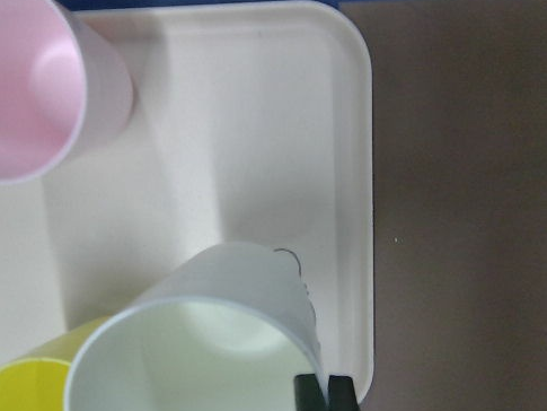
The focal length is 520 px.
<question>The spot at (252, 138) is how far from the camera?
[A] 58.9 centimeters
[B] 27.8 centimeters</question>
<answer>B</answer>
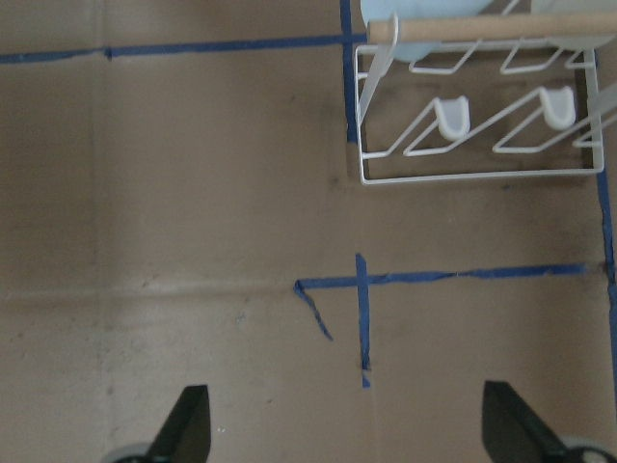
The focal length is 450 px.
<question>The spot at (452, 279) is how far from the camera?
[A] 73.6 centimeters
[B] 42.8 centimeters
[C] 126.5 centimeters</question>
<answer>B</answer>
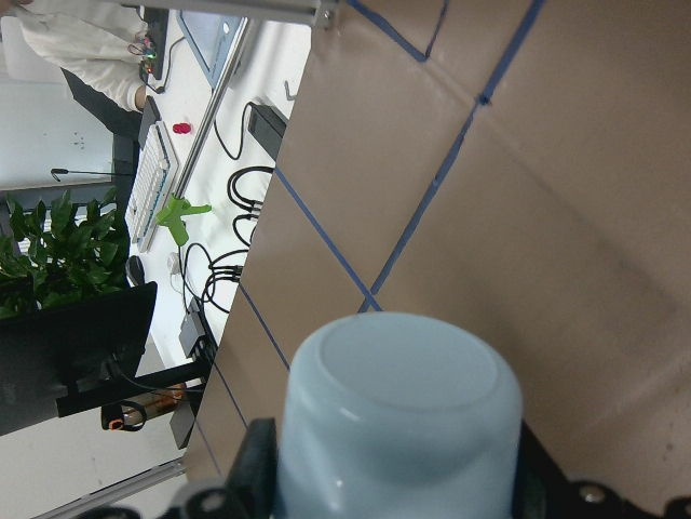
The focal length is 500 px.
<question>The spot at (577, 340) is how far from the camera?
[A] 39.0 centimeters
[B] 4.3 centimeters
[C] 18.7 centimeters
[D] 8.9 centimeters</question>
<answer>A</answer>
